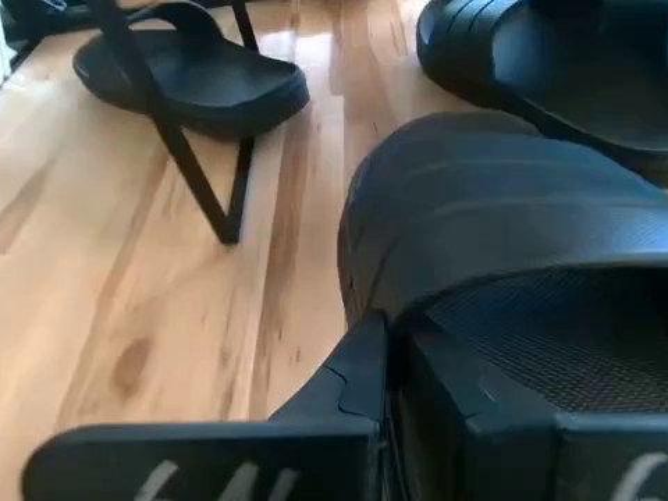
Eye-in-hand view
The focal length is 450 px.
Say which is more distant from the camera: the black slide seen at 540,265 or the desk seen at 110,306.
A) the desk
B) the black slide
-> A) the desk
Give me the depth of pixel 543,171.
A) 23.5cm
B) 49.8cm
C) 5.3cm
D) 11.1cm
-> D) 11.1cm
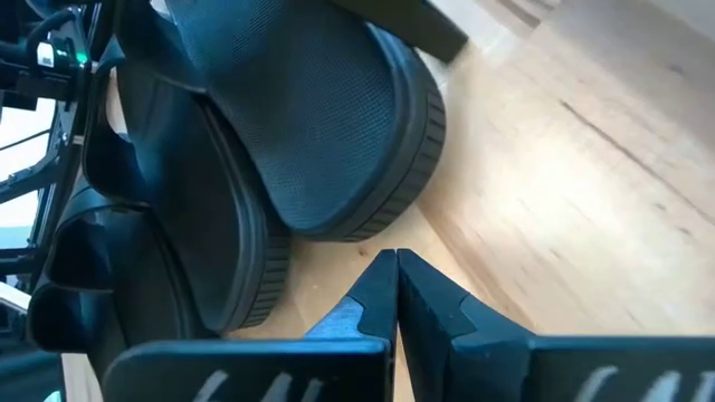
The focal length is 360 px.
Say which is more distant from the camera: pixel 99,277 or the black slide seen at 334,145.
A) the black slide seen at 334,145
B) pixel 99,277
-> B) pixel 99,277
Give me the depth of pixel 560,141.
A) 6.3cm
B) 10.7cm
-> B) 10.7cm
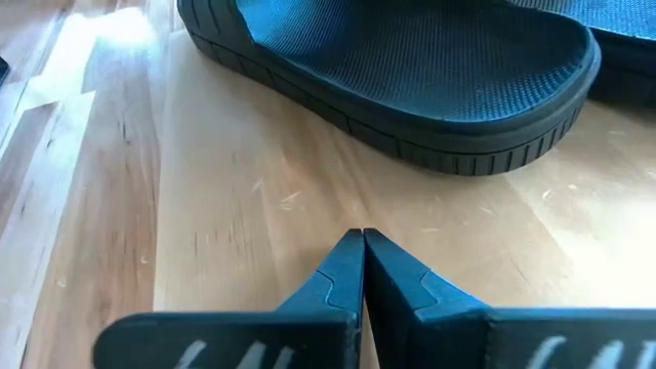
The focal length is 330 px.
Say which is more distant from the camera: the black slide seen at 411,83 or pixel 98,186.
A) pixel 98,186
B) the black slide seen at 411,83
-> A) pixel 98,186
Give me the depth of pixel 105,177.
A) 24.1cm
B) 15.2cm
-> B) 15.2cm
